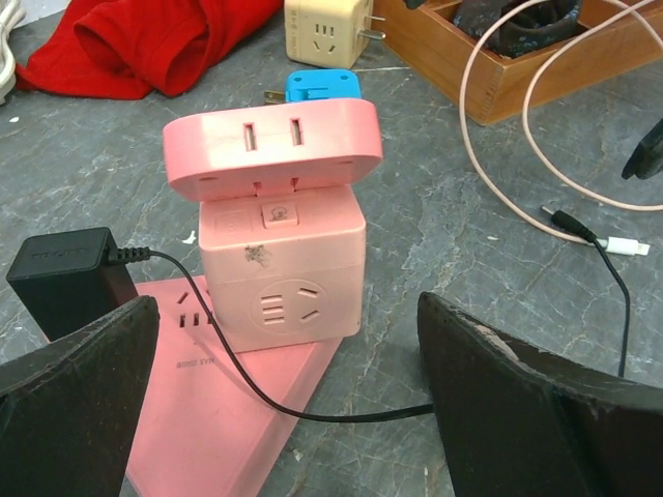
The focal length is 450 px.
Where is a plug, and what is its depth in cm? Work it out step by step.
Position in the image: (67, 279)
Opposite edges: (21, 301), (118, 248)
Span in pixels = √((118 - 21)² + (301 - 248)²) = 111 px
True span ≈ 4.0 cm
Depth = focal length × true span / span in pixels = 450 × 4.0 / 111 = 16.2 cm
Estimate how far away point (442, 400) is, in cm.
12.5
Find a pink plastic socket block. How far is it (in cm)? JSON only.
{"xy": [265, 163], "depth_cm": 12.0}
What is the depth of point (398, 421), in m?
0.208
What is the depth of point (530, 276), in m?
0.252
